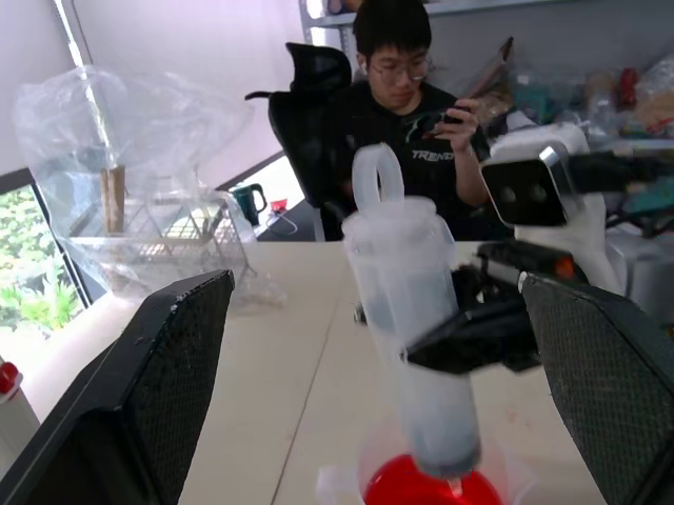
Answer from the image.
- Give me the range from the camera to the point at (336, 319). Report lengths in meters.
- Approximately 0.549m.
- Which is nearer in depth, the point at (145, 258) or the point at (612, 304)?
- The point at (612, 304).
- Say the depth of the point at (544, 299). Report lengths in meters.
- Approximately 0.093m.
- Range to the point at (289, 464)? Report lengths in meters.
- Approximately 0.361m.
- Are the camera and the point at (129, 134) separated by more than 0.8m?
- No.
